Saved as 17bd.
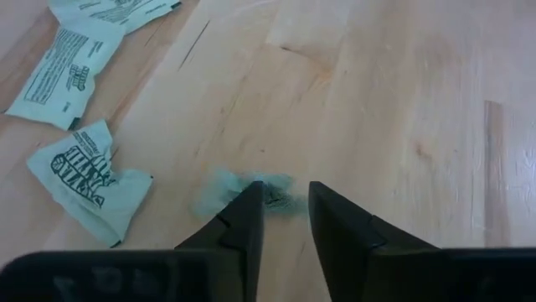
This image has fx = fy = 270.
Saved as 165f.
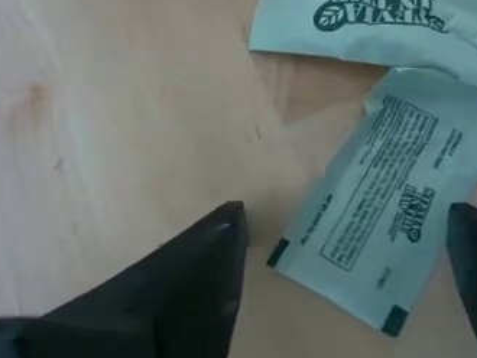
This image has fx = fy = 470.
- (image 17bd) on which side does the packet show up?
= left
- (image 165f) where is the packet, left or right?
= right
